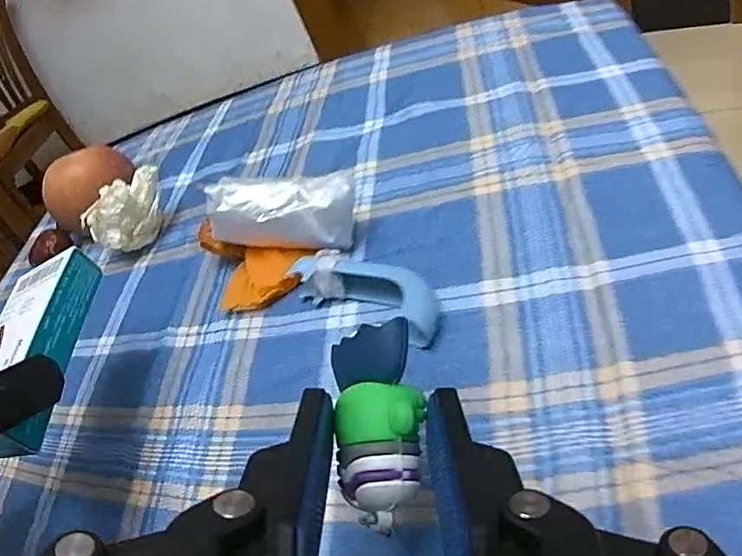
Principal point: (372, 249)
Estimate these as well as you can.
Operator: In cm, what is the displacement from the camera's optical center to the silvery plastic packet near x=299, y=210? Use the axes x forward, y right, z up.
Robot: (23.6, -3.4, 2.7)
